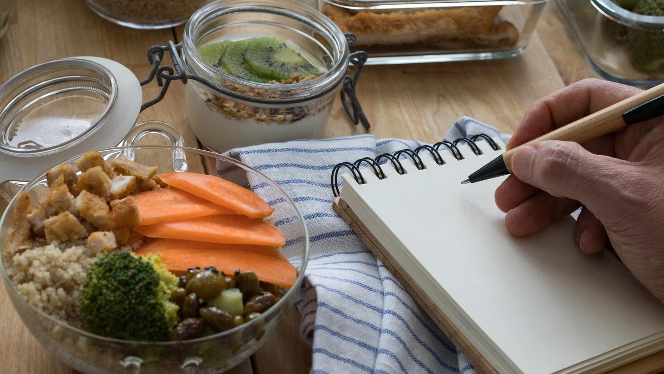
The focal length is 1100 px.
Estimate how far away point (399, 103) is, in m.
0.730
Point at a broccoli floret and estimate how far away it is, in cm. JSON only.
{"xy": [129, 298], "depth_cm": 46.2}
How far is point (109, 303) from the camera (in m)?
0.461
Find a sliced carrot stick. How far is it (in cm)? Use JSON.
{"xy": [224, 261], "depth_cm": 50.5}
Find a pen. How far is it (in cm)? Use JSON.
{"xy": [628, 112], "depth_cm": 55.6}
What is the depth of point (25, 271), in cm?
47.7
